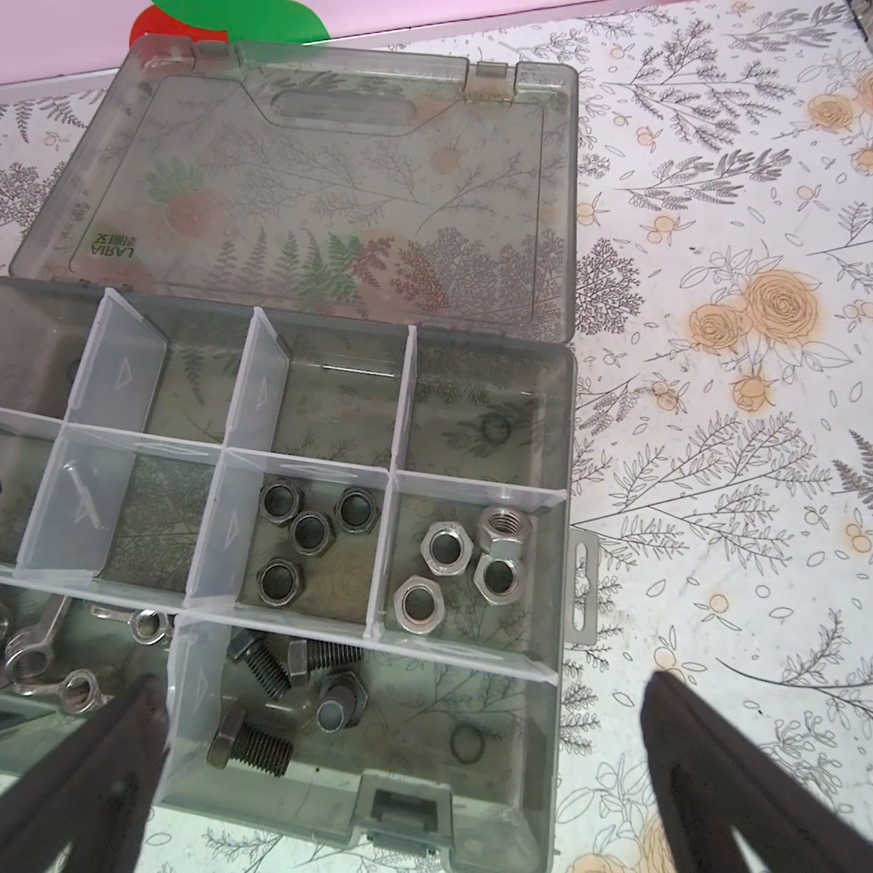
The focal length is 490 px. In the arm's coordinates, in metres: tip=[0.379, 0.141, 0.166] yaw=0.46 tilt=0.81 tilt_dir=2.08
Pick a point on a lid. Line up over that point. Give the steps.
Lid: pixel (327, 180)
Going straight down, the gripper lands at: (418, 665)
Gap right in the image: about -0.059 m
Gap up in the image: about 0.264 m
Image right, in the arm's axes = (cos(yaw), sin(yaw)) = (cos(0.46), sin(0.46)) = (0.896, 0.444)
Image up, in the arm's axes = (-sin(yaw), cos(yaw)) = (-0.444, 0.896)
Move = gap right * image right + gap up * image up = -0.059 * (0.896, 0.444) + 0.264 * (-0.444, 0.896) = (-0.170, 0.210) m
Goal = tip + move = (0.379, 0.141) + (-0.170, 0.210) = (0.209, 0.351) m
Distance to move = sqrt((-0.170)^2 + 0.210^2) = 0.270 m
Lined up already (within 0.02 m)? 0.270 >= 0.02, so no
